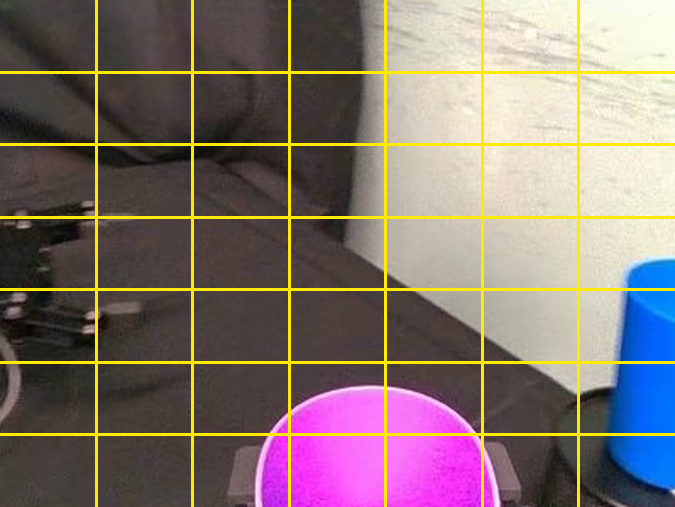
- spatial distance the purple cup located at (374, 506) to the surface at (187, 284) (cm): 46
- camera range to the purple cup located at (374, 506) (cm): 17
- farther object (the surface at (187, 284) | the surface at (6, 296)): surface at (187, 284)
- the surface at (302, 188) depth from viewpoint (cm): 89
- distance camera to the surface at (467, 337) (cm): 54
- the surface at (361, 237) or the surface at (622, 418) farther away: surface at (361, 237)
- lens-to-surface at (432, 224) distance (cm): 98
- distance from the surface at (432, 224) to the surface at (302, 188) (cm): 21
